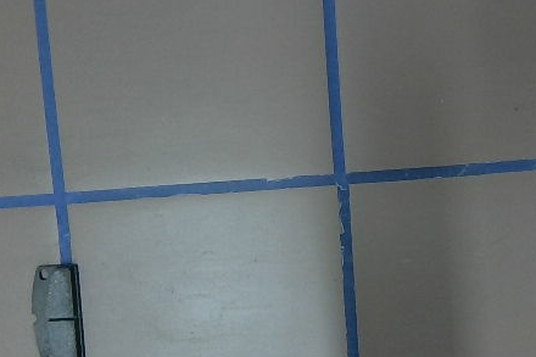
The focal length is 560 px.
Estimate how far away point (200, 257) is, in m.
0.484
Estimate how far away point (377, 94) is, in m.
0.474
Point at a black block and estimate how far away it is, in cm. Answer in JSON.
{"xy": [59, 313], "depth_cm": 47.7}
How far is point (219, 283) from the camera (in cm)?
48.5
